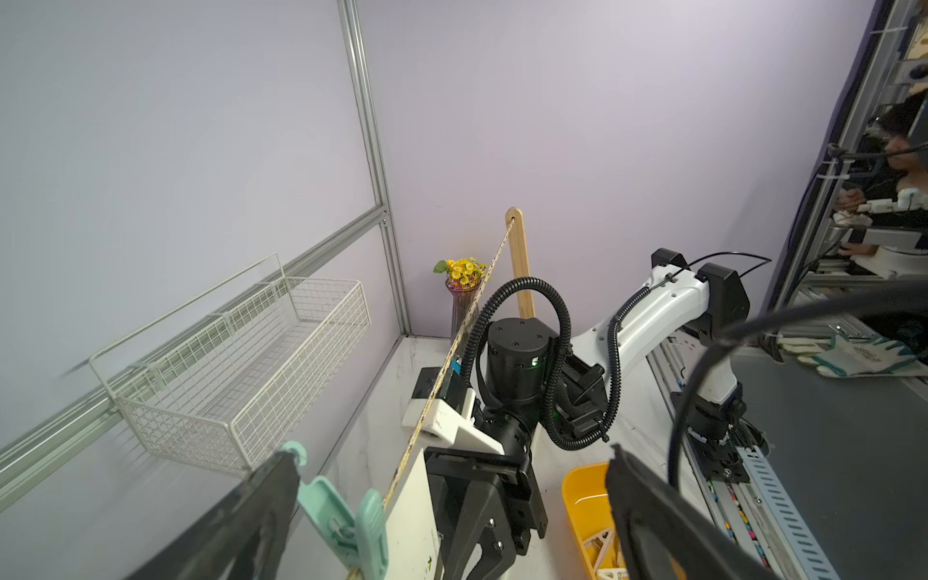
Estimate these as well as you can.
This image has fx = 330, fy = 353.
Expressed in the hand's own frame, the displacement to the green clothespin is forty-four millimetres left, sixty-three millimetres down and sixteen millimetres forward.
